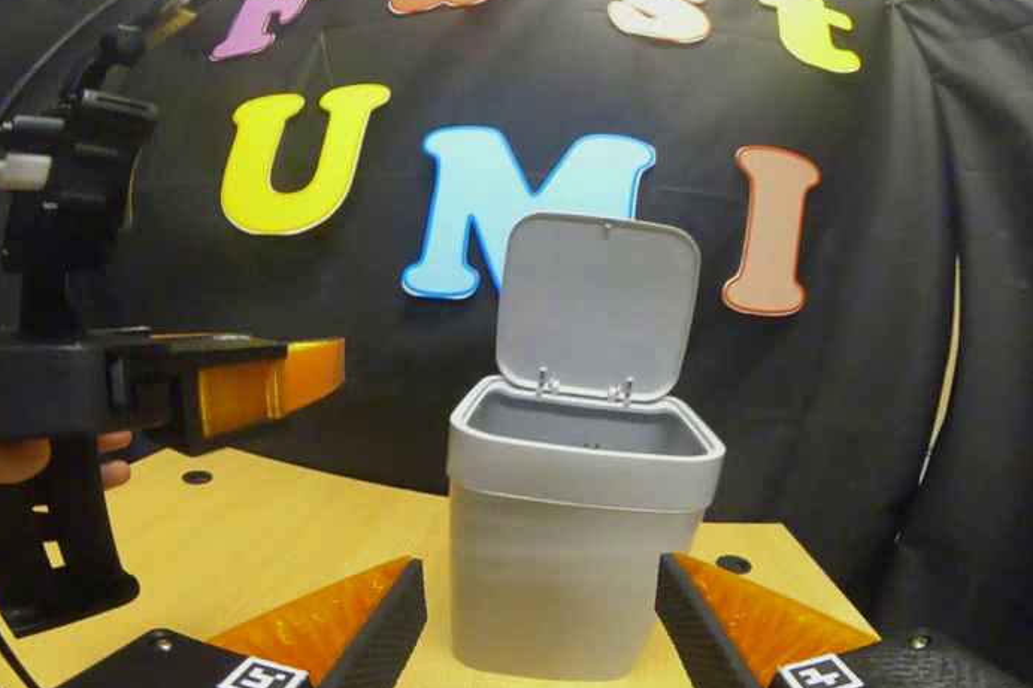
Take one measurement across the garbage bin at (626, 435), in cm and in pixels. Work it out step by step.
Actual size ≈ 18.0 cm
Opposite edges: (450, 435), (720, 462)
Apparent size = sqrt((720 - 450)^2 + (462 - 435)^2) = 271 px
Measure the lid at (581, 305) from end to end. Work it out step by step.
Actual size ≈ 18.9 cm
Opposite edges: (501, 295), (689, 319)
Apparent size = sqrt((689 - 501)^2 + (319 - 295)^2) = 190 px
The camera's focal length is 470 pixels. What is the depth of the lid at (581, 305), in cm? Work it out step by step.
Depth = focal length * actual size / apparent size = 470 * 18.9 / 190 = 46.8 cm
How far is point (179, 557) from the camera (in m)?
0.378
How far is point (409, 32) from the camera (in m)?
0.603
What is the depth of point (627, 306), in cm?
45.4
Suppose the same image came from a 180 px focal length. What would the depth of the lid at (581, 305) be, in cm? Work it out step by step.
Depth = focal length * actual size / apparent size = 180 * 18.9 / 190 = 17.9 cm
